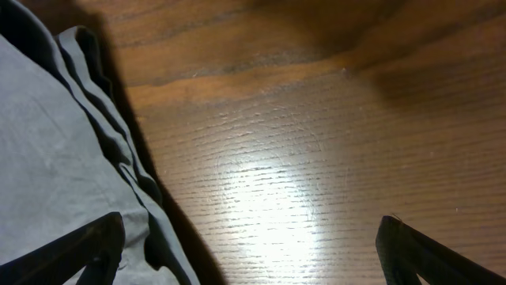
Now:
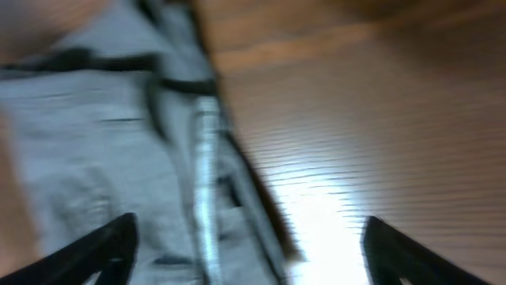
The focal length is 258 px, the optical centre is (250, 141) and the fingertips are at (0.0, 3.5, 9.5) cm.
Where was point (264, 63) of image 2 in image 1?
[188, 100]
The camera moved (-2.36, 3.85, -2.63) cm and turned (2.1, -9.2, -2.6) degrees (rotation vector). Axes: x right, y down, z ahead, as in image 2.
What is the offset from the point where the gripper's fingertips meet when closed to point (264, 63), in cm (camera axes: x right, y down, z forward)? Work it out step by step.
In image 1: (188, 100)
Lens distortion: small
Without the rotation = (188, 100) rotated by (-2.1, 9.2, 2.6) degrees = (232, 109)
Disparity in y = 109 - 63 = 46 px
Pixels from centre = 109 - 141 = -32 px
Depth = (focal length × move down - pixels from centre × move ahead) / disparity = (258 × 3.85 - (-32) × (-2.63)) / 46 = (993.3 - 84.16) / 46 = 909.14 / 46 = 19.8 cm
Right of the camera = (x - centre x) × depth / focal length = (264 - 250) × 19.8 / 258 = 1.1 cm
Down from the camera = (y - centre y) × depth / focal length = (63 - 141) × 19.8 / 258 = -6.0 cm
Offset = (right, down, depth) - fingertips = (1.1, -6.0, 19.8) - (0.0, 3.5, 9.5) = (1.1, -9.5, 10.3) cm
Between the fingers? no
